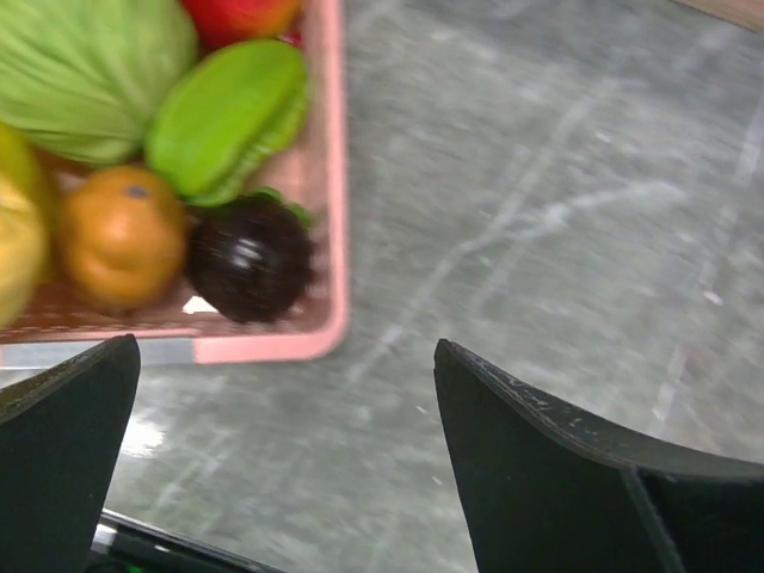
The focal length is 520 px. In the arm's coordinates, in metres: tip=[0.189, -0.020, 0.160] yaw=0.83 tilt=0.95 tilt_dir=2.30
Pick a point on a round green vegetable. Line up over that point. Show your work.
Round green vegetable: pixel (78, 72)
Going straight down, the gripper lands at: (269, 339)
Gap right in the image ~ -0.080 m
Gap up in the image ~ 0.110 m
Image right, in the arm's axes = (cos(yaw), sin(yaw)) = (cos(0.83), sin(0.83)) = (0.675, 0.738)
Image up, in the arm's axes = (-sin(yaw), cos(yaw)) = (-0.738, 0.675)
Move = gap right * image right + gap up * image up = -0.080 * (0.675, 0.738) + 0.110 * (-0.738, 0.675) = (-0.135, 0.015) m
Target = tip + move = (0.189, -0.020) + (-0.135, 0.015) = (0.054, -0.005) m
Length of the move = sqrt((-0.135)**2 + 0.015**2) = 0.136 m
Lined up already (within 0.02 m)? 0.136 >= 0.02, so no
